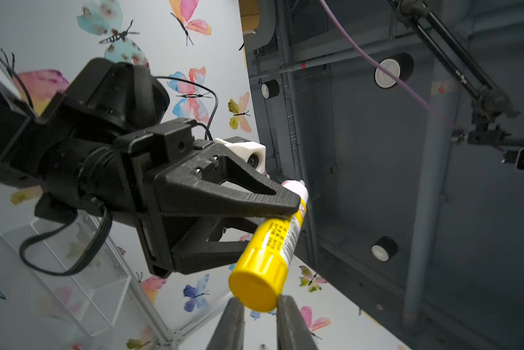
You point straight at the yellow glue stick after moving 0.0 cm right and 1.5 cm up.
